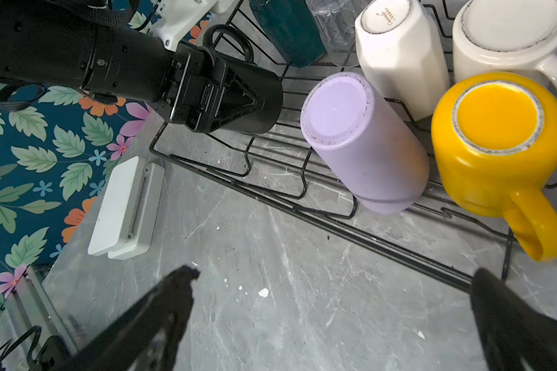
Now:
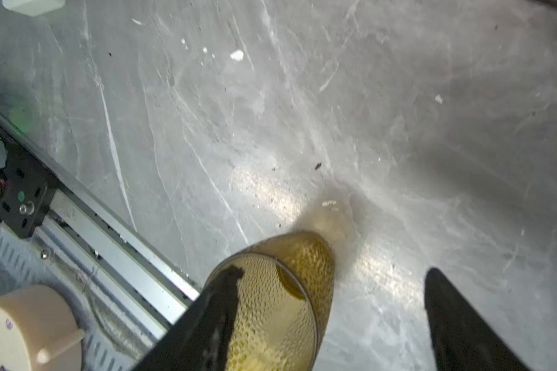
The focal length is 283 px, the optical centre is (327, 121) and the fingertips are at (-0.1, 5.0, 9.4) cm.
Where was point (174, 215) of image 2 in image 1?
out of view
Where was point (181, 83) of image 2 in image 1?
[220, 319]
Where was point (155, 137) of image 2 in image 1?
out of view
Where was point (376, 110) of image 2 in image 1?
[372, 347]
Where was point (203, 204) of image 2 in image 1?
out of view
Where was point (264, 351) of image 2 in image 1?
out of view
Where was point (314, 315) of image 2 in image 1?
out of view
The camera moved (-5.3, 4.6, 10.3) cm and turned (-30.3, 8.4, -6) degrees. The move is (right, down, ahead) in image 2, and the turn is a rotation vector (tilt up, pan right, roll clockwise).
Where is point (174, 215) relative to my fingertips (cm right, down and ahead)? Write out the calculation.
In image 1: out of view, so can't triangulate
Depth ≈ 26.6 cm
Right of the camera ≈ -14.5 cm
Down from the camera ≈ 8.3 cm
From the fingertips = (right, down, depth) - fingertips = (-14.5, 8.3, 26.6) - (-0.1, 5.0, 9.4) = (-14.4, 3.3, 17.2) cm
Is that point where the fingertips would close? no
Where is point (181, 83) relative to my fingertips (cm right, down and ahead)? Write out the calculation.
In image 1: (220, 319)
Lens distortion: small, but non-square pixels can throw off triangulation
Depth ≈ 27.3 cm
Right of the camera ≈ -14.2 cm
Down from the camera ≈ -3.5 cm
From the fingertips = (right, down, depth) - fingertips = (-14.2, -3.5, 27.3) - (-0.1, 5.0, 9.4) = (-14.1, -8.5, 17.9) cm
Is that point where the fingertips would close? no
